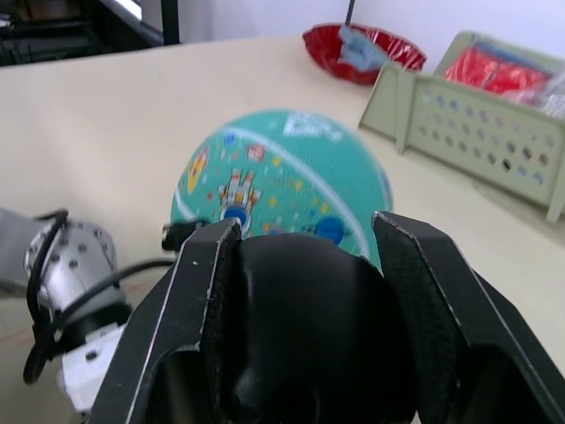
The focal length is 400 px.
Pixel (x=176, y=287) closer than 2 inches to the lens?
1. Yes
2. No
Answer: 2
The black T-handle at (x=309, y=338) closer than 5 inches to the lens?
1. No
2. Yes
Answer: 2
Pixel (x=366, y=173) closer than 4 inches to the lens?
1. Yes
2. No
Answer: 2
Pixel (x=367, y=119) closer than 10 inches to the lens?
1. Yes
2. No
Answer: 2
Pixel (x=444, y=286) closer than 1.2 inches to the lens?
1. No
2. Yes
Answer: 1
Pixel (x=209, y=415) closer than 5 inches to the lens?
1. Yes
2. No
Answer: 1
